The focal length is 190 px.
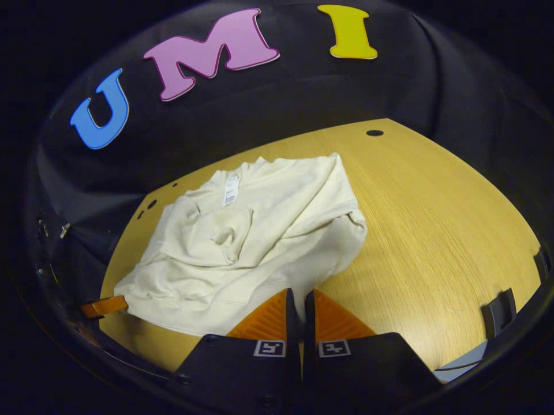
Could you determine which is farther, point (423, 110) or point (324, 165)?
point (423, 110)

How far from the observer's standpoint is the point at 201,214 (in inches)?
16.76

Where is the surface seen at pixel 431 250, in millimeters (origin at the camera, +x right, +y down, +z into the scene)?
(208, 66, 180)

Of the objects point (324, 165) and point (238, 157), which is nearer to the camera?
point (324, 165)

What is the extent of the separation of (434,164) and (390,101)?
421 millimetres

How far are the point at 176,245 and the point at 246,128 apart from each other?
47.1cm

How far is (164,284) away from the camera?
259 millimetres

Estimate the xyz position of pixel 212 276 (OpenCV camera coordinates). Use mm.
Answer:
(-106, 125, 266)

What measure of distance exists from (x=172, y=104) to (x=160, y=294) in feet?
1.862

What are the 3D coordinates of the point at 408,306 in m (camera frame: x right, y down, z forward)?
(0.149, 0.131, 0.143)

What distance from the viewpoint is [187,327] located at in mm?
184

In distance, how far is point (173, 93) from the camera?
1.246ft

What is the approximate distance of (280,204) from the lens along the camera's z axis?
1.056ft

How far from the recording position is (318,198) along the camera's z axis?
0.324 meters

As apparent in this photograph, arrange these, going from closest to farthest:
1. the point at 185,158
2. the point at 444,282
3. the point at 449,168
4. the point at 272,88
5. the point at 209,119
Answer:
the point at 444,282, the point at 449,168, the point at 272,88, the point at 209,119, the point at 185,158

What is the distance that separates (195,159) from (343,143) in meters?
0.527

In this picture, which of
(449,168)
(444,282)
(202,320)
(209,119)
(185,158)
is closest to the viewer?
(444,282)

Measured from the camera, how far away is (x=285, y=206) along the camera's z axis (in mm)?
312

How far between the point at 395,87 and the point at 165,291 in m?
0.946

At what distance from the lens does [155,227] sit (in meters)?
0.474

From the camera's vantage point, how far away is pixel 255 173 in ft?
1.560

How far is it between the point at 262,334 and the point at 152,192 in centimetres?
89.7

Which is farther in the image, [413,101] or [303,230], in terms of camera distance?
[413,101]
